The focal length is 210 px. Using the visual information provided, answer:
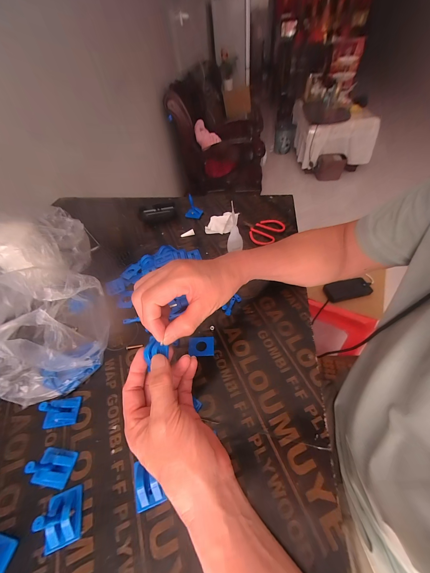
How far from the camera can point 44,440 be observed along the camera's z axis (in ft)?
0.925

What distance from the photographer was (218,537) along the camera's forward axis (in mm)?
159

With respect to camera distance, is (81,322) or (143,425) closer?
(143,425)

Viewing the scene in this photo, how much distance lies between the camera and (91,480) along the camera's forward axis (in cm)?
25.1

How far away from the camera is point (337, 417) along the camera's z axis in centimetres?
40.7

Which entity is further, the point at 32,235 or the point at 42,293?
the point at 32,235

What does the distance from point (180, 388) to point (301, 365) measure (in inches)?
7.01

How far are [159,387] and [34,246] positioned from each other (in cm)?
37.7

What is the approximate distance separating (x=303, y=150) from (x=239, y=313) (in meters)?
2.534

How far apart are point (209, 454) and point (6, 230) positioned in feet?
1.624

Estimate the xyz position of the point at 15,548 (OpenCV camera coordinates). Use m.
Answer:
(-0.204, 0.269, 0.218)

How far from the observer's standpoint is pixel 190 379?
0.912 ft

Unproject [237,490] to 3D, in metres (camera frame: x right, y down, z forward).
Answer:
(0.021, 0.184, 0.192)

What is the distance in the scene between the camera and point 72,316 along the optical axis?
1.308ft

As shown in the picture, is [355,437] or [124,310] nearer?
[355,437]

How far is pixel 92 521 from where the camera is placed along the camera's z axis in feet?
0.751

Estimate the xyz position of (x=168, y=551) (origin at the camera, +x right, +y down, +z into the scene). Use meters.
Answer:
(-0.046, 0.263, 0.210)

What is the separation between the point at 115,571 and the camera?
0.205 metres

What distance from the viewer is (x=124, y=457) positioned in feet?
0.863

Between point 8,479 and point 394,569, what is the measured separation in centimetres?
52.4

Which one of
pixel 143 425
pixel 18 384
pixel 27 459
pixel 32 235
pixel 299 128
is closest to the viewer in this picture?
pixel 143 425

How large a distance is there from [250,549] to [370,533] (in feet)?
0.951

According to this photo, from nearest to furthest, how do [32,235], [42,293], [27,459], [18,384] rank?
1. [27,459]
2. [18,384]
3. [42,293]
4. [32,235]
